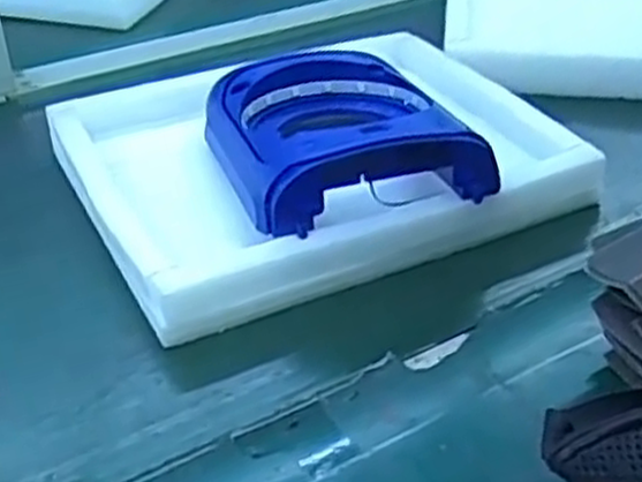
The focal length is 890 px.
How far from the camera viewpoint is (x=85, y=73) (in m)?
0.862

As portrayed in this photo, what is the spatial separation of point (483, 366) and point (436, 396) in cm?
4.0

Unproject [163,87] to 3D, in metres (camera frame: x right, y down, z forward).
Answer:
(-0.137, -0.134, 0.773)

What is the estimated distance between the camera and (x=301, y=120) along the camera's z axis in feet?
2.189

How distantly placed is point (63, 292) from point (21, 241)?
7.6 cm

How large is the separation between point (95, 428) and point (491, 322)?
0.245 m

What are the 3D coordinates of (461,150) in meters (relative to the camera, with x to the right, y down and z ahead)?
(0.094, -0.061, 0.595)

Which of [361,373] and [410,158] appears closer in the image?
[361,373]

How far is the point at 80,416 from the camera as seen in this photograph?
1.661 feet

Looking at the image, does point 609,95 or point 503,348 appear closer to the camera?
point 503,348

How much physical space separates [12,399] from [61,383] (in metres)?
0.029

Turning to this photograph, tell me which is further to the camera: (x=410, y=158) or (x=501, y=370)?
(x=410, y=158)

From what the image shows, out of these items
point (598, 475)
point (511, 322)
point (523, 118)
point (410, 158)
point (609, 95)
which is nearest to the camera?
point (598, 475)

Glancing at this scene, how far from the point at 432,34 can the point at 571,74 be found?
0.446 feet

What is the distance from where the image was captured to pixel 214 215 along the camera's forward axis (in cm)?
63.1

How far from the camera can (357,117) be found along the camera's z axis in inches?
26.71

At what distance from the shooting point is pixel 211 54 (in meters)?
0.902

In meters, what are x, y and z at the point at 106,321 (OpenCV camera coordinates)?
(-0.137, 0.051, 0.567)

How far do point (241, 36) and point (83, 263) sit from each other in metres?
0.375

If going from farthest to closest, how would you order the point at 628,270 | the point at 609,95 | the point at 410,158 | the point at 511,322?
1. the point at 609,95
2. the point at 410,158
3. the point at 511,322
4. the point at 628,270

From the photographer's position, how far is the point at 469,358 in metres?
0.527

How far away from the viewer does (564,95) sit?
0.832m

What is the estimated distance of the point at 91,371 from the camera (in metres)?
0.533
